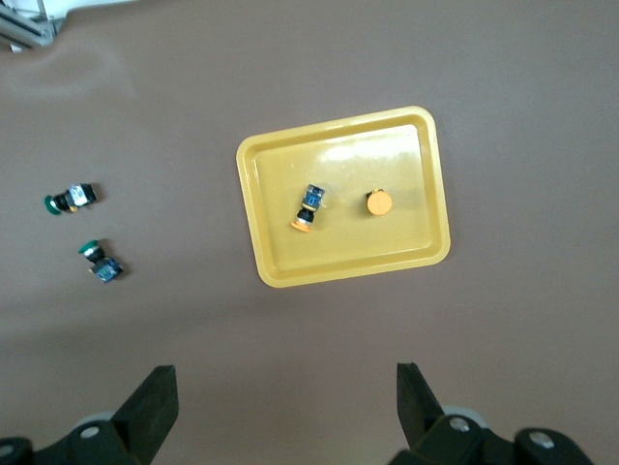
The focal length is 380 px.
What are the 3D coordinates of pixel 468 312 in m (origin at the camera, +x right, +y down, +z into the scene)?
(0.278, 0.139, 0.662)

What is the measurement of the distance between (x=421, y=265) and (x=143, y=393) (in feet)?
1.855

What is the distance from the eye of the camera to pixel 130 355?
73.3 centimetres

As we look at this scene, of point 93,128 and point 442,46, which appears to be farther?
point 93,128

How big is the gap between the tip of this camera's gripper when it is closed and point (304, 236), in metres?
0.510

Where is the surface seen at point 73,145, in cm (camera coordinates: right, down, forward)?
(-43.9, -16.3, 68.4)

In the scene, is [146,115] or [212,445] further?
[212,445]

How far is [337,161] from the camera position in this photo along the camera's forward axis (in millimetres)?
647

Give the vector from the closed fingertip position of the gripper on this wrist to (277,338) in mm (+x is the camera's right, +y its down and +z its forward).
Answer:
(-54, 136, 537)

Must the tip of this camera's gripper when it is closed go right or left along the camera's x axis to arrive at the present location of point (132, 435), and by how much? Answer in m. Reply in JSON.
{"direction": "left", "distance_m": 0.044}

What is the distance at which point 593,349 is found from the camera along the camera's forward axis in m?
0.651

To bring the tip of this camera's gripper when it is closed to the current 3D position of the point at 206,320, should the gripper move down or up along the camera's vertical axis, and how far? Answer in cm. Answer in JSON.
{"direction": "down", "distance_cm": 10.3}

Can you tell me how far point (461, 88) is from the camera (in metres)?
0.612

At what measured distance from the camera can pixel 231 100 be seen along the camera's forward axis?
64.8 centimetres

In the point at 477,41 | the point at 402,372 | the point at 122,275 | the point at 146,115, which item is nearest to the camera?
the point at 402,372

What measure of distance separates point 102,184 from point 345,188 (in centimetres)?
45.0

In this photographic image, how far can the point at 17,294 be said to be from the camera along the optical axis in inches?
29.01

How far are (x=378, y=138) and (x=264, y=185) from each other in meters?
0.214

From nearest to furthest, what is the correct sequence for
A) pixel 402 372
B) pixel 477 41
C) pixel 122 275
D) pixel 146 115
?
pixel 402 372 < pixel 477 41 < pixel 146 115 < pixel 122 275

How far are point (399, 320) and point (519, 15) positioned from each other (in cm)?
53.9

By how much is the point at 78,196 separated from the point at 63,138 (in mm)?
117

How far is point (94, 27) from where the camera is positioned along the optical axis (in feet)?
2.135

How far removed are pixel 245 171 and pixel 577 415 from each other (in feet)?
2.410

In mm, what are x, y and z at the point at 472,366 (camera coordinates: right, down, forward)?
(292, 240, 675)

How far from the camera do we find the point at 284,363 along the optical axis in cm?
70.7

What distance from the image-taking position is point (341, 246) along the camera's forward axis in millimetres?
667
